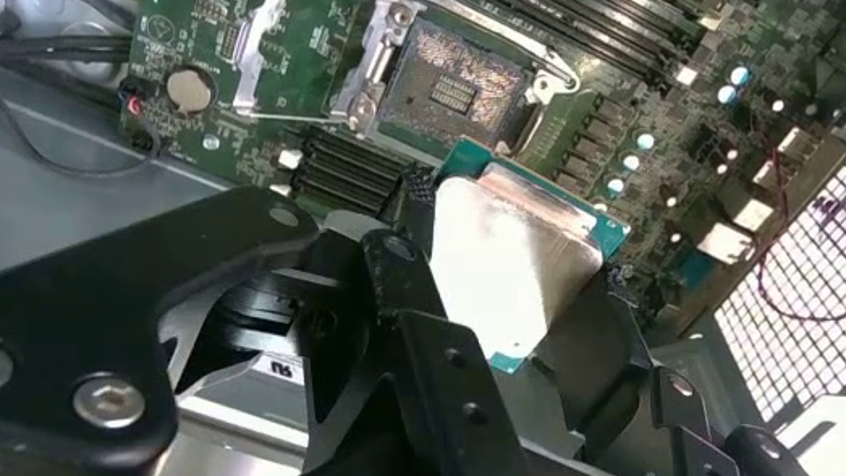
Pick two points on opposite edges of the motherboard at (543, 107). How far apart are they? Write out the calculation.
True size ~ 31.9 cm
Edge pixels: (141, 107), (820, 107)
Size in pixels = 820 - 141 = 679 px
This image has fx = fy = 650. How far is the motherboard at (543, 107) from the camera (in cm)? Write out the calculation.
Depth = focal length * true size / size in pixels = 650 * 31.9 / 679 = 30.5 cm
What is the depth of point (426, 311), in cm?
9.6
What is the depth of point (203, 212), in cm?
9.3
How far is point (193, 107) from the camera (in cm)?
30.4
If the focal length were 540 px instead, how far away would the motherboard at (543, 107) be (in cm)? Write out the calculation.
Depth = focal length * true size / size in pixels = 540 * 31.9 / 679 = 25.4 cm
